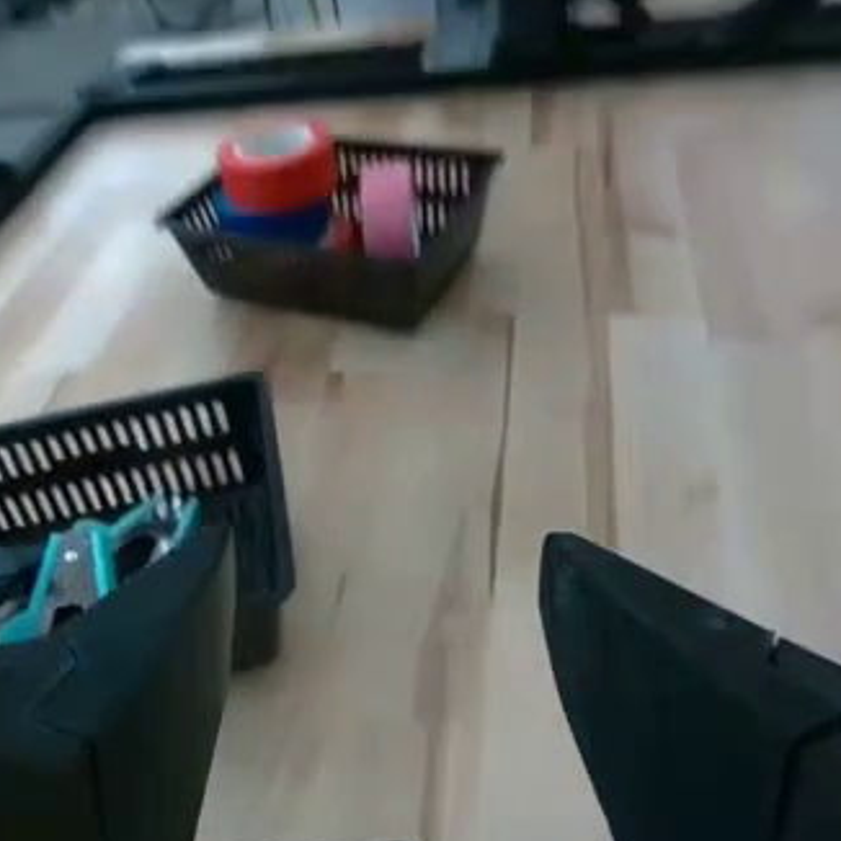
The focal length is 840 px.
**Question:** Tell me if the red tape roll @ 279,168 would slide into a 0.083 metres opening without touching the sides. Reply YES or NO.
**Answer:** YES

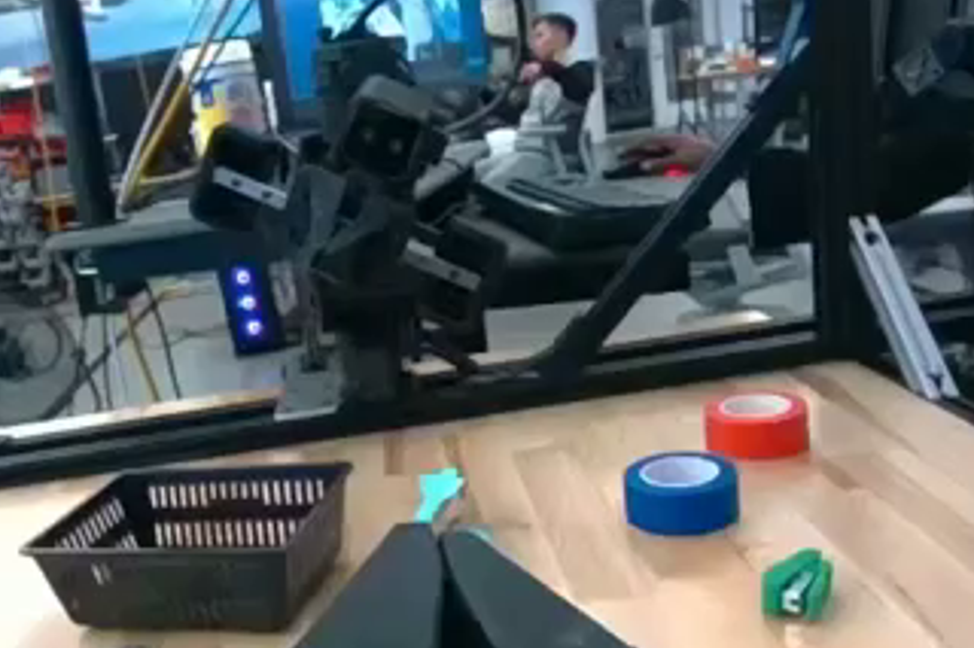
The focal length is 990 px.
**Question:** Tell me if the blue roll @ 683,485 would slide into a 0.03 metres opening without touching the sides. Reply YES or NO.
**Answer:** NO

